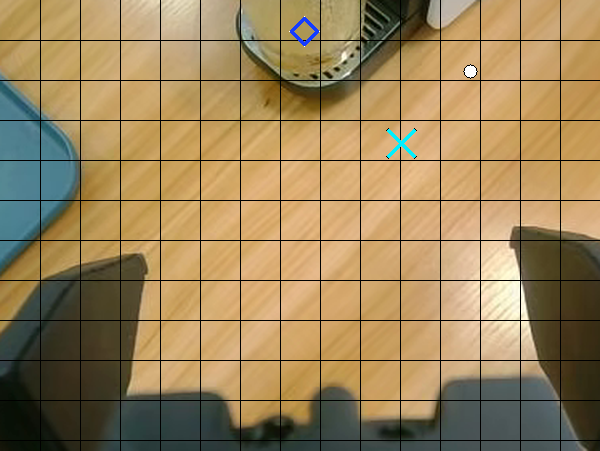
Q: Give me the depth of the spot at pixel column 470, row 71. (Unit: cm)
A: 31 centimeters.
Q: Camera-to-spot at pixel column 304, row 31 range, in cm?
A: 25 centimeters.
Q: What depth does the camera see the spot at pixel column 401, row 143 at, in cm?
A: 30 centimeters.
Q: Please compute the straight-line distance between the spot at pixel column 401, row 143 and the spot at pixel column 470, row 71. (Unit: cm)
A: 7 centimeters.
